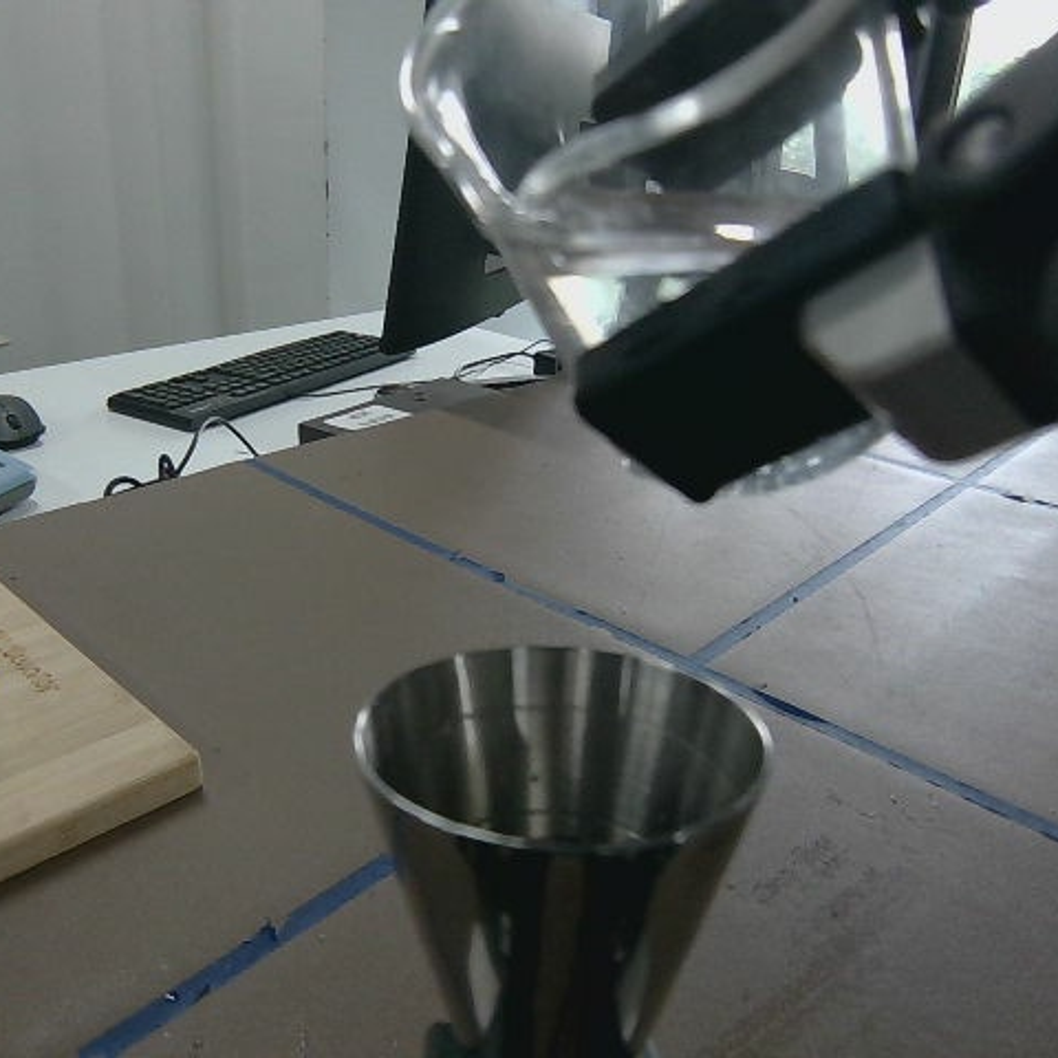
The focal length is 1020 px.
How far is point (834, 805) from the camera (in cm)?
43.9
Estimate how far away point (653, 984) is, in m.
0.116
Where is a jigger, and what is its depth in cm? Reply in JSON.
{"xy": [567, 792], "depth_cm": 14.7}
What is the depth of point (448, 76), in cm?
11.3
